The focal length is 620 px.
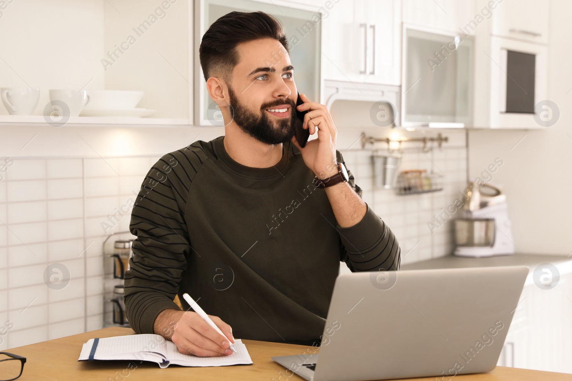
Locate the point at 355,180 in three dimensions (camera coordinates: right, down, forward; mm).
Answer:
(346, -50, 3059)

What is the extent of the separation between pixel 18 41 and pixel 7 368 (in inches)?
44.4

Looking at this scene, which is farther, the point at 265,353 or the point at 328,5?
the point at 328,5

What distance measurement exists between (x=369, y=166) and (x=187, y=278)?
5.69 feet

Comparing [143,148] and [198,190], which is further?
[143,148]

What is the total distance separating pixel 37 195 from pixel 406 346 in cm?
139

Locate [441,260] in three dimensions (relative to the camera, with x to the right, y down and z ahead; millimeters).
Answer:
(876, 393, 3470)

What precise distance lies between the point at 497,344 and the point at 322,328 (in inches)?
22.2

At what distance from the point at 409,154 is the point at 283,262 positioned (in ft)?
6.62

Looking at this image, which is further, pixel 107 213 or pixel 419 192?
pixel 419 192

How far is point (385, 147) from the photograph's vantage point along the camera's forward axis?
324 centimetres

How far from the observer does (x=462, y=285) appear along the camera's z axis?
1.00 metres

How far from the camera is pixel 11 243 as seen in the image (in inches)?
75.7

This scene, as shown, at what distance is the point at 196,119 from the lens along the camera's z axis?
2.01 m

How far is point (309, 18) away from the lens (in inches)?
91.0

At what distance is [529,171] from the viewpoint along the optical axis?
11.5ft

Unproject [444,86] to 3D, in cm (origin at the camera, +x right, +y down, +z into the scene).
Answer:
(79, -52, 307)

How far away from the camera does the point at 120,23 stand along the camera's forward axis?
2.06 metres

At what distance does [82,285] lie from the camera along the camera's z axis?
210 cm

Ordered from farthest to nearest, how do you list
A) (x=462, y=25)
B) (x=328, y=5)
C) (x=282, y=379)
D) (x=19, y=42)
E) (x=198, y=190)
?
(x=462, y=25) > (x=328, y=5) > (x=19, y=42) > (x=198, y=190) > (x=282, y=379)

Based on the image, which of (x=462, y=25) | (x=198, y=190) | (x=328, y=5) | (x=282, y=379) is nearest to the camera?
(x=282, y=379)

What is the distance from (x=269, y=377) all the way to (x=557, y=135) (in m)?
2.87

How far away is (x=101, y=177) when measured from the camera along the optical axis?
6.95 feet
